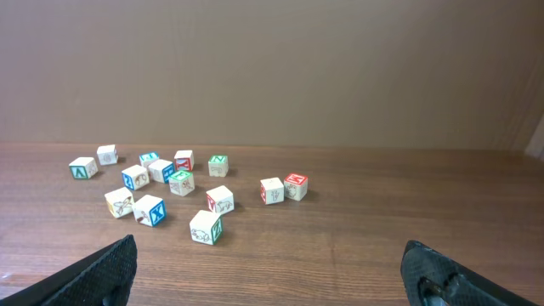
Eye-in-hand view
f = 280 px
how far ahead along the gripper direction is the pale cube seen at (120, 199)
[cm]
Something like 26 centimeters.
Compute the lateral displacement of the pale cube seen at (120, 199) from the center of the fingertips. [cm]
Approximately 22 centimeters to the left.
